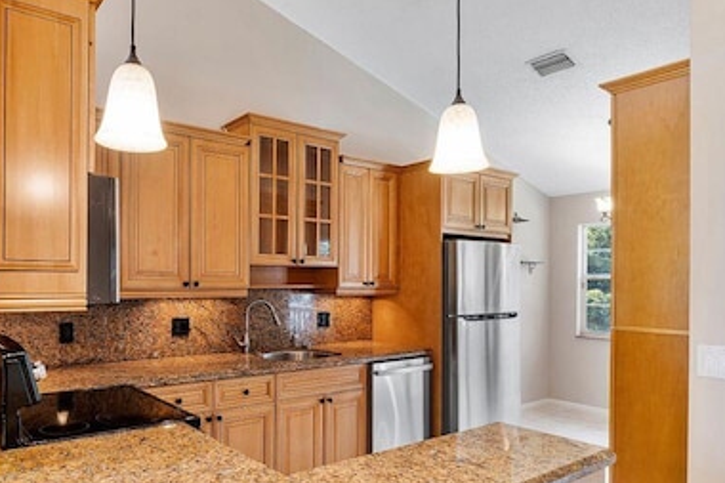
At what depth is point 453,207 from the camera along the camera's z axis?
424cm

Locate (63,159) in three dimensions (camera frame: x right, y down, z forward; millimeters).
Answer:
(-983, -271, 1617)

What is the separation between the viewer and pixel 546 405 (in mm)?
6295

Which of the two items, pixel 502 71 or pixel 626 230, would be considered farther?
pixel 502 71

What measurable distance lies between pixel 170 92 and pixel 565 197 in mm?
4753

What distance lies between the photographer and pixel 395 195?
4440mm

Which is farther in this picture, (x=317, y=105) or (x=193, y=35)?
(x=317, y=105)

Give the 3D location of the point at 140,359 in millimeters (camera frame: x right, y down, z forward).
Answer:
(-1401, 744, 3082)

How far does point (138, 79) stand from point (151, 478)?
107cm

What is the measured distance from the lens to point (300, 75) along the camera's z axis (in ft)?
13.4

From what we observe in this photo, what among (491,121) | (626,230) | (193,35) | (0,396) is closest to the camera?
(0,396)

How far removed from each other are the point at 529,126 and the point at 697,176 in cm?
284

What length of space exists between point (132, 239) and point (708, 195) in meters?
2.67

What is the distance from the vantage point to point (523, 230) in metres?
6.33

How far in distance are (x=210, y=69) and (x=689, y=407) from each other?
3.22 meters

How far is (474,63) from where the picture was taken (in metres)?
4.19

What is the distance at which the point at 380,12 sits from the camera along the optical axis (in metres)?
3.81

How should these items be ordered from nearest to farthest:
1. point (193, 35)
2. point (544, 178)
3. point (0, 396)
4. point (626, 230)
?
point (0, 396) → point (626, 230) → point (193, 35) → point (544, 178)

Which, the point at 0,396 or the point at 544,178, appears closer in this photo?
the point at 0,396

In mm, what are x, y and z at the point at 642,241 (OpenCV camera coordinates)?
(1233, 13, 2612)

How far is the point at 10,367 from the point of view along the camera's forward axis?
1.22 meters

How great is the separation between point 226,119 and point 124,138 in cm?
231

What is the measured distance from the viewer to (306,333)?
158 inches
